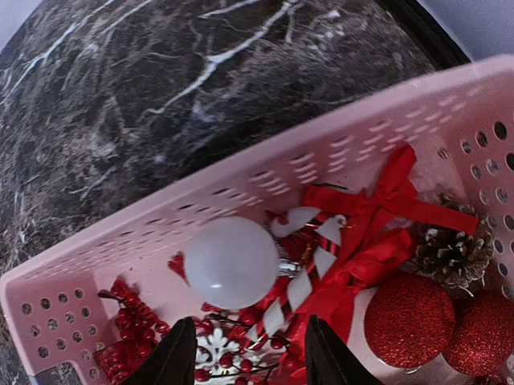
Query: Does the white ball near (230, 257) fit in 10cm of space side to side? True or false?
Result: true
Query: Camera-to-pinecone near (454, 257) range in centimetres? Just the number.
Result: 10.6
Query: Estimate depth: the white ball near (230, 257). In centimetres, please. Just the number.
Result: 12.3
